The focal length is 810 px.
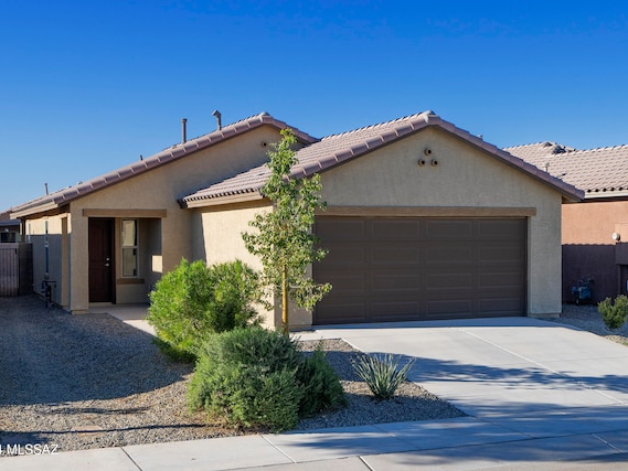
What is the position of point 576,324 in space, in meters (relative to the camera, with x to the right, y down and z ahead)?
(5.41, 1.84, 16.74)

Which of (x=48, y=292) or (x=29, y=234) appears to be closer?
(x=48, y=292)

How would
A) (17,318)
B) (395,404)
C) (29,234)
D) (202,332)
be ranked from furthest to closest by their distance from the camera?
(29,234)
(17,318)
(202,332)
(395,404)

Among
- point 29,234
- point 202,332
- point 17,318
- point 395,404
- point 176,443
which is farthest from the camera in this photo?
point 29,234

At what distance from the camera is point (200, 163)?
801 inches

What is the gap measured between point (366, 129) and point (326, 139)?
2.19 metres

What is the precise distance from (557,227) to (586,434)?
917 cm

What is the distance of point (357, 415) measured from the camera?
32.3ft

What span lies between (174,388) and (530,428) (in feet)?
15.4

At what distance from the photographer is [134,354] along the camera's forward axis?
44.5 feet

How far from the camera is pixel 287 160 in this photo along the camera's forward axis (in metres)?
11.4

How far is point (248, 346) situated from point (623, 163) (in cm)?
1539

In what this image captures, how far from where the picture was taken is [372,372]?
11100mm

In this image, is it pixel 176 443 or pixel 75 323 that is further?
pixel 75 323

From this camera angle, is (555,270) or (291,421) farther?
(555,270)

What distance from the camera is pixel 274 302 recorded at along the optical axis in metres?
15.0

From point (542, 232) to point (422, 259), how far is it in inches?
116

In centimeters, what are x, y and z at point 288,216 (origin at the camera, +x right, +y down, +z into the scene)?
(-35, -26, 1129)

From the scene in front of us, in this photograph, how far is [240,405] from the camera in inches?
363

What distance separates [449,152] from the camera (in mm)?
16760

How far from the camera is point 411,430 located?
926 centimetres

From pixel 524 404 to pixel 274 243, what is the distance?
396 centimetres

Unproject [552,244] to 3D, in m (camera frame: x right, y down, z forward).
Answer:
(5.19, 0.19, 17.69)
